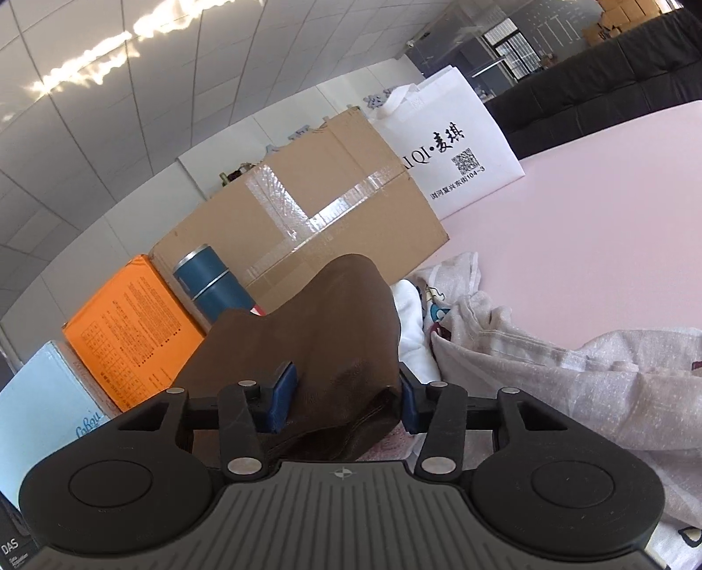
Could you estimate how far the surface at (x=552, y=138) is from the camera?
121.9cm

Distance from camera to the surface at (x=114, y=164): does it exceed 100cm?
yep

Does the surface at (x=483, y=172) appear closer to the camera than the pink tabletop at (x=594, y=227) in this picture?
nope

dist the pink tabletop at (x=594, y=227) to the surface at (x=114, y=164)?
363.4cm

